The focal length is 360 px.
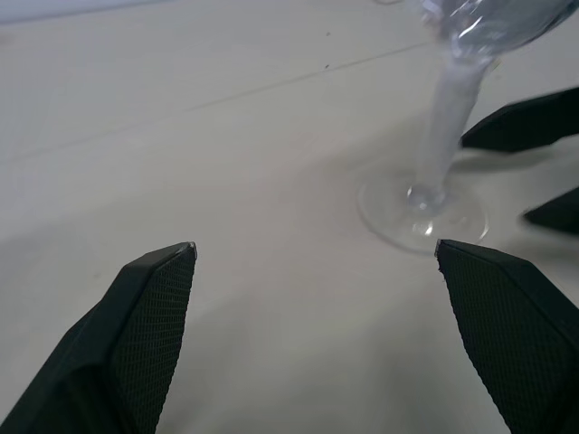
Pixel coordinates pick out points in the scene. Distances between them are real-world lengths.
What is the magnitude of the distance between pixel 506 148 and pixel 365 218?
90 mm

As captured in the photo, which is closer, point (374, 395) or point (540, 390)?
point (540, 390)

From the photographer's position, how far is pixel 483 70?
13.0 cm

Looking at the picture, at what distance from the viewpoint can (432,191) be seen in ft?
0.673

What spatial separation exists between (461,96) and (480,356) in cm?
10.4

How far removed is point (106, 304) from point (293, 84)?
28.6 centimetres

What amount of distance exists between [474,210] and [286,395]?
14.4cm

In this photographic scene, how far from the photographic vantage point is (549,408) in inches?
2.35

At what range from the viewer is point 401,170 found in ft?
0.722

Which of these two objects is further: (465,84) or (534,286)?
(465,84)

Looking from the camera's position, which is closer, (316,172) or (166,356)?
(166,356)

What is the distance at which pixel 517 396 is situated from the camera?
67 millimetres

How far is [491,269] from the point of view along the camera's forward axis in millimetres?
77

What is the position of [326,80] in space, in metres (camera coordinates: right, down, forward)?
(0.033, -0.124, 0.320)

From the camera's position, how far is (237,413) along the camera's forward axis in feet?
0.323

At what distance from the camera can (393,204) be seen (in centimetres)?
19.9

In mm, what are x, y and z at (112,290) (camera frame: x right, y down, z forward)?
(-34, 14, 69)
